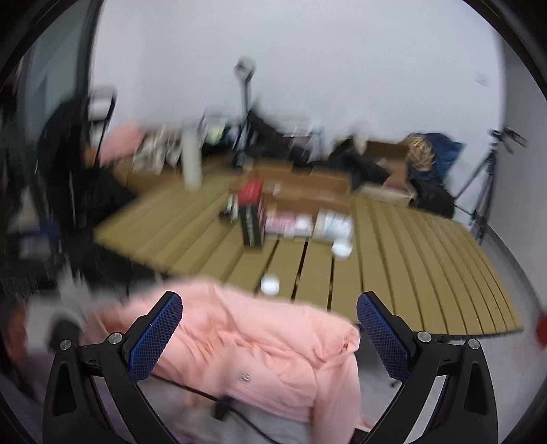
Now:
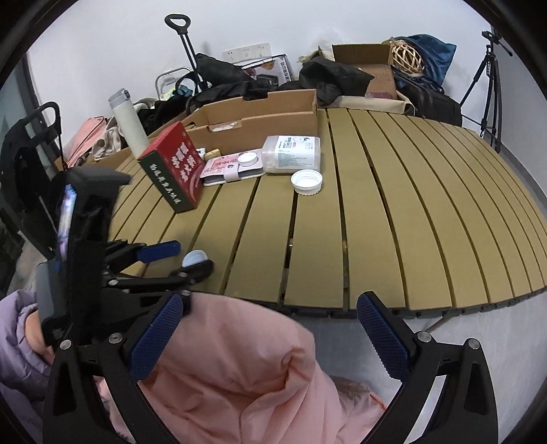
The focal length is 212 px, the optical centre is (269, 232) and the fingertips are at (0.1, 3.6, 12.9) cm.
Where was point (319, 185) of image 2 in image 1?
[348, 255]
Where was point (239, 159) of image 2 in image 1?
[295, 225]
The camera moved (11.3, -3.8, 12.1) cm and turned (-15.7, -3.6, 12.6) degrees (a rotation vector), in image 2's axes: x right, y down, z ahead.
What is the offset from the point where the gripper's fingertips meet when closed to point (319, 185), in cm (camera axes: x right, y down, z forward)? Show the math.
In image 1: (348, 255)
Lens distortion: too large to triangulate
Depth by eye: about 26.2 cm
Right of the camera: about 6.4 cm
Down from the camera: about -6.1 cm
From the fingertips = (right, down, depth) - fingertips = (6.4, -6.1, 26.2) - (0.1, 3.6, 12.9) = (6.3, -9.7, 13.3) cm
If I closed now, would that point be between the fingertips? no
